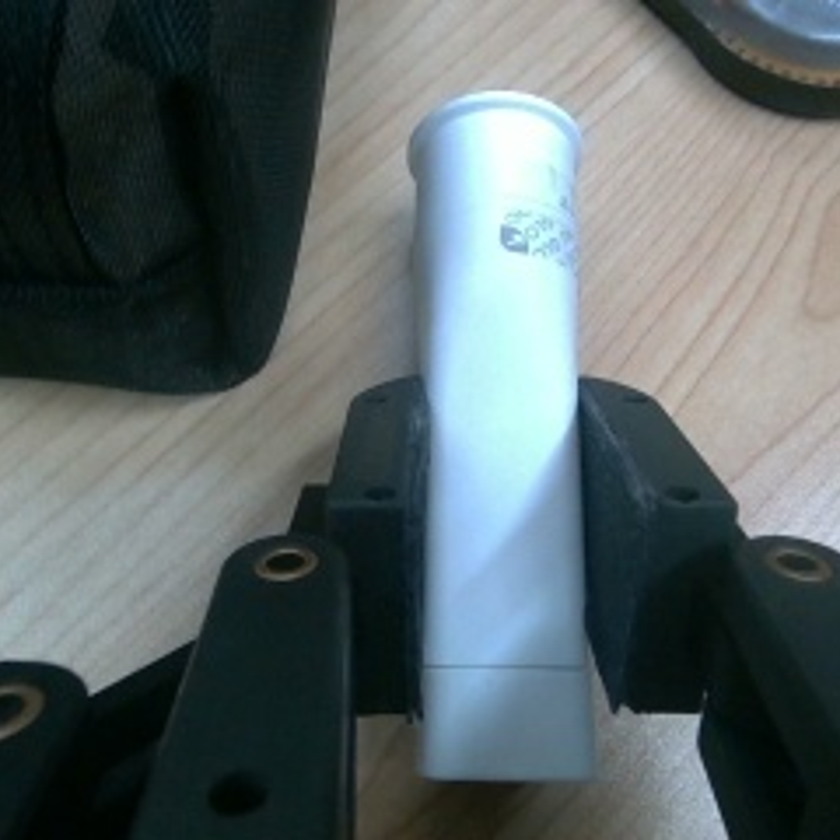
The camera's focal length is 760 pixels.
Q1. Moving the white tube horizontally to reach the pouch: right or left?
A1. left

Q2. To reach the white tube, which vertical direction in the picture must the pouch travel?
A2. down

Q3. Robot gripper fingers open to 0.7 centimetres: is the white tube too wide to fit between them? Return a boolean.
A3. true

